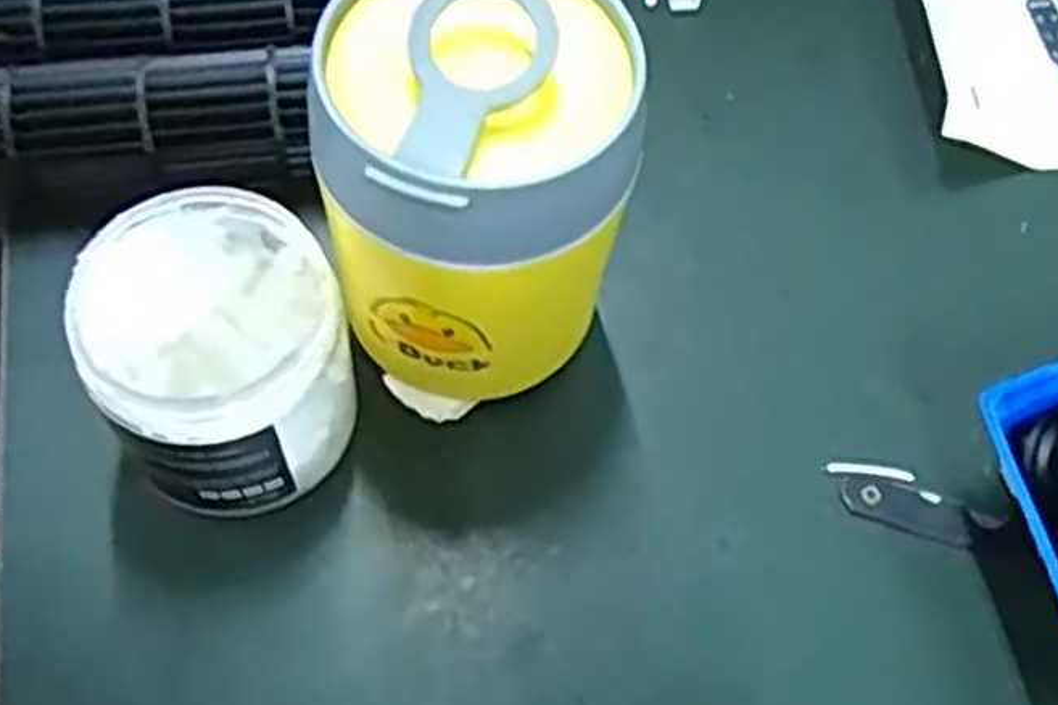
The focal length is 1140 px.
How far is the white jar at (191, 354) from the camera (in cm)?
34.9
